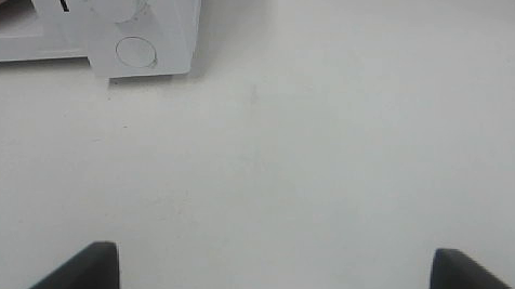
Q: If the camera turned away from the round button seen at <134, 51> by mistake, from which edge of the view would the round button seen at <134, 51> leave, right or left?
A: left
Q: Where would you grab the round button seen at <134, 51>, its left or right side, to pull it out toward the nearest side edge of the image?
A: left
